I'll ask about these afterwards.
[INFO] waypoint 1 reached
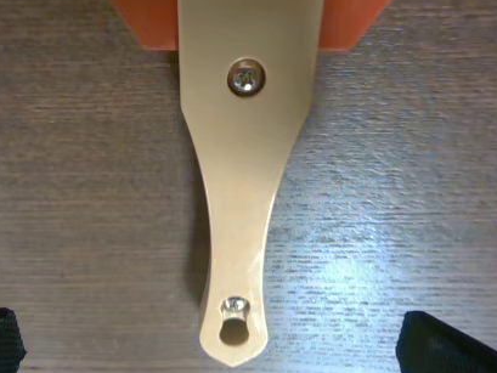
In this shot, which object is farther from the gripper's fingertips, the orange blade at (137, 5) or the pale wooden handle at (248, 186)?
The orange blade.

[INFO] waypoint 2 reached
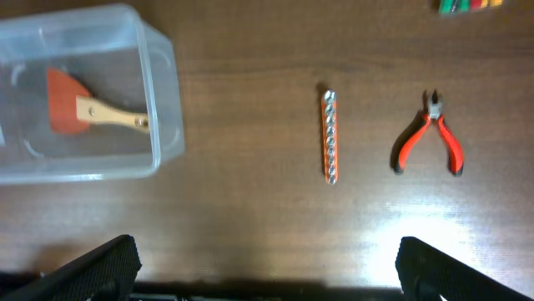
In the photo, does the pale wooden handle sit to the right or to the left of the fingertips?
Left.

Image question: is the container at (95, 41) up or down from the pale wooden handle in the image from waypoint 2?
Up.

